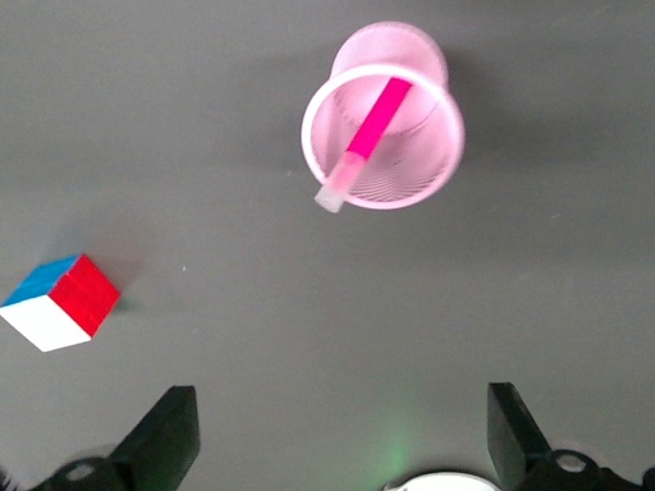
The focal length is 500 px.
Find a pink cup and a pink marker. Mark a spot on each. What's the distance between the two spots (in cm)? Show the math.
Pink cup: at (430, 161), depth ≈ 31.5 cm
Pink marker: at (376, 128), depth ≈ 30.4 cm
Difference in the image plane ≈ 3.9 cm
Depth difference = 31.5 - 30.4 = 1.1 cm
Straight-line distance = √(difference in the image plane² + depth difference²) = √(3.9² + 1.1²) = 4.1 cm
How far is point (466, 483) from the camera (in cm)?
64.9
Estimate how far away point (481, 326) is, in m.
0.501
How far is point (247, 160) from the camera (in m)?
0.402
